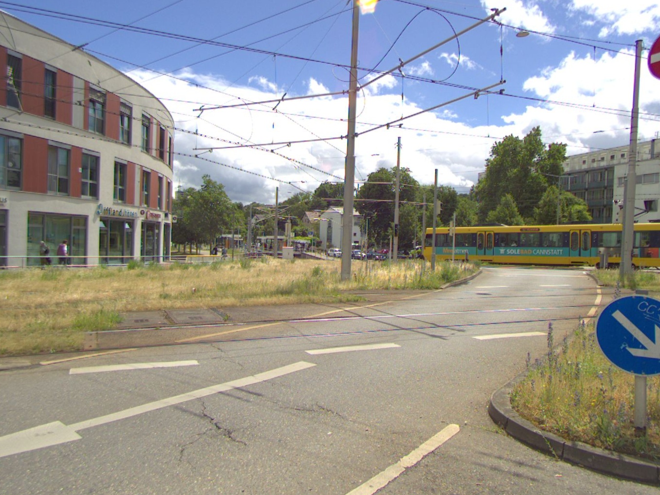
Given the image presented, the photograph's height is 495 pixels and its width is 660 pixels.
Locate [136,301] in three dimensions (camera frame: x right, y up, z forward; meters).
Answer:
(-4.41, -1.19, 10.61)

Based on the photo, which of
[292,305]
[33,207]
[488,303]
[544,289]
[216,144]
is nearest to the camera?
[292,305]

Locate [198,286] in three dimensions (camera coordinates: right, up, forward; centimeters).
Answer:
(-377, -106, 1337)

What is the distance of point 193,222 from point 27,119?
786 inches

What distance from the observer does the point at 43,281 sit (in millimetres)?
14567

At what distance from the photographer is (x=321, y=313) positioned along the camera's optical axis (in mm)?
9784

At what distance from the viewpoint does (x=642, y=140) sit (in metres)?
77.6

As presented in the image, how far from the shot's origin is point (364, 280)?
1632cm

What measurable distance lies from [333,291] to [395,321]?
4793 millimetres

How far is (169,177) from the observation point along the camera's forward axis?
4506 centimetres

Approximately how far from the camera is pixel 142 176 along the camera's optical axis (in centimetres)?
3563

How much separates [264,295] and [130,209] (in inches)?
988

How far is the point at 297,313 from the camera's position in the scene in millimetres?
9707

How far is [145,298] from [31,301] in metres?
2.65

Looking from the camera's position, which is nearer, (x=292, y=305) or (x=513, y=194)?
(x=292, y=305)

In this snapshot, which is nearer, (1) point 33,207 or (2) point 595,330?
(2) point 595,330

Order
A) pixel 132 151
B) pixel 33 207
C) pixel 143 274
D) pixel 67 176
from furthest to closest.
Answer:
pixel 132 151
pixel 67 176
pixel 33 207
pixel 143 274

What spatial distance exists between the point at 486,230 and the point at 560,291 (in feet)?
91.5

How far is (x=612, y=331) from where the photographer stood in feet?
13.0

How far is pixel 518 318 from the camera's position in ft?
32.4

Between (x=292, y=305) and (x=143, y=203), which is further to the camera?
(x=143, y=203)

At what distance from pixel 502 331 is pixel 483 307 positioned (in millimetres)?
3322

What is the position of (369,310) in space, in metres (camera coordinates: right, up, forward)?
(0.85, -1.32, 10.38)
